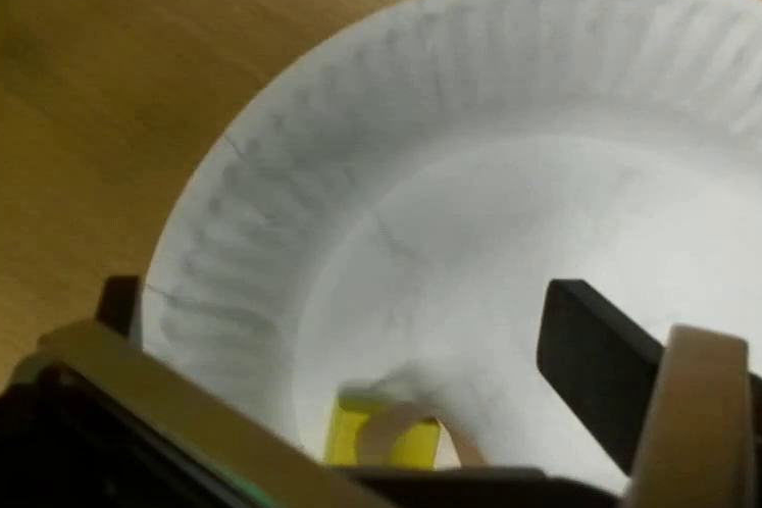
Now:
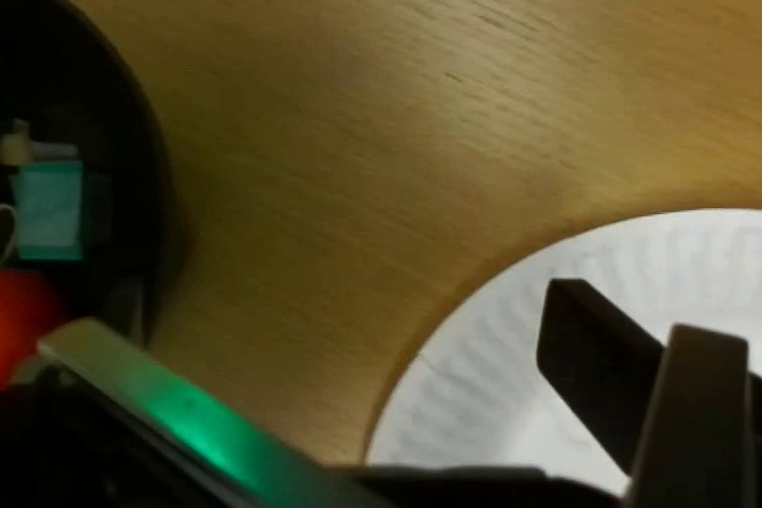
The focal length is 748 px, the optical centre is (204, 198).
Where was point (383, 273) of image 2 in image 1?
[185, 35]
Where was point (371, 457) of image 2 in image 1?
[151, 266]
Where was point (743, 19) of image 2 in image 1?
out of view
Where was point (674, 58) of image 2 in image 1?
out of view
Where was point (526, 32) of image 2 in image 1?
out of view
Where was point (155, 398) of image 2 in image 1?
on the gripper
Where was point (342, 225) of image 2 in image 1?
out of view
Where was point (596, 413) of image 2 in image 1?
on the gripper
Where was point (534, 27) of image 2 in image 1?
out of view
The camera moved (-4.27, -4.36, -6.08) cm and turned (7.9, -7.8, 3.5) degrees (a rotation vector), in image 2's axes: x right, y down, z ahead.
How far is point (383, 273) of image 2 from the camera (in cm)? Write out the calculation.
Match in image 1: (185, 35)
Lens distortion: small
With the camera's turn undone = (185, 35) rotated by (-7.9, 7.8, -3.5) degrees = (280, 138)
Shift in y = 138 - 273 = -135 px
Pixels from centre = 138 - 198 = -60 px
Depth = (focal length * move down - pixels from centre * move ahead) / shift = (748 * (-4.36) - (-60) * (-6.08)) / (-135) = (-3261.28 - 364.8) / (-135) = -3626.08 / (-135) = 26.9 cm
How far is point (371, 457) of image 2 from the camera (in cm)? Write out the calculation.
Match in image 1: (151, 266)
Lens distortion: small
With the camera's turn undone = (151, 266) rotated by (-7.9, 7.8, -3.5) degrees = (261, 372)
Shift in x = 261 - 371 = -110 px
Pixels from centre = 261 - 204 = 57 px
Depth = (focal length * move right - pixels from centre * move ahead) / shift = (748 * (-4.27) - 57 * (-6.08)) / (-110) = (-3193.96 - (-346.56)) / (-110) = -2847.4 / (-110) = 25.9 cm
